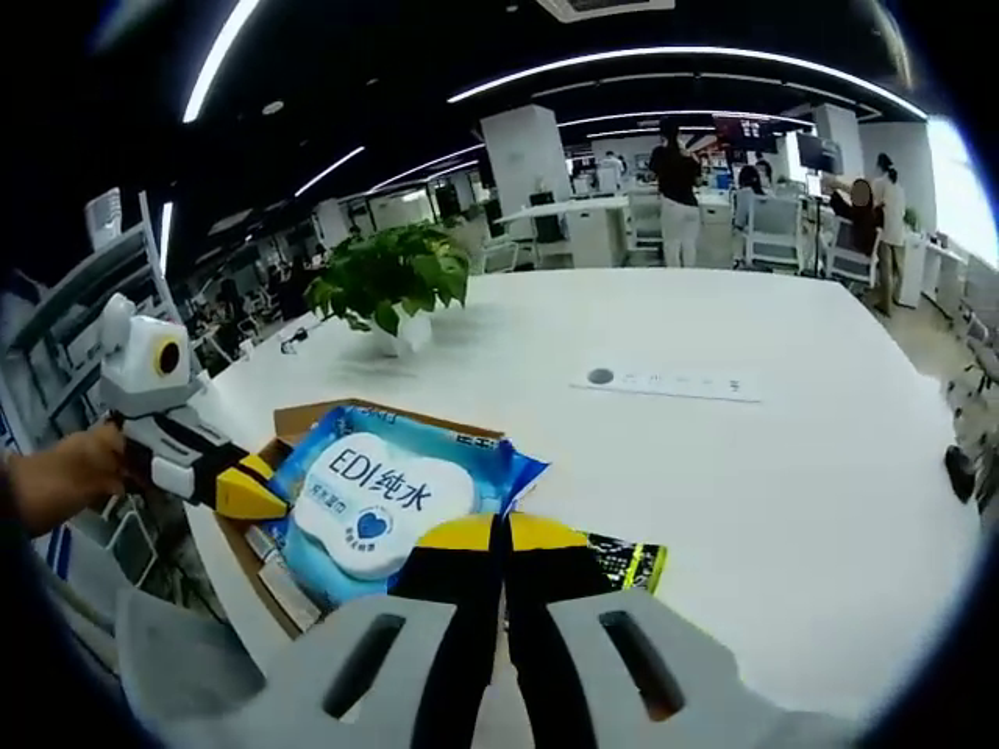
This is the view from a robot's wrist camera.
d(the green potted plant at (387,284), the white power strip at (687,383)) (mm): 566
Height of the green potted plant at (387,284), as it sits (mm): 265
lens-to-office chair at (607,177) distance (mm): 4439
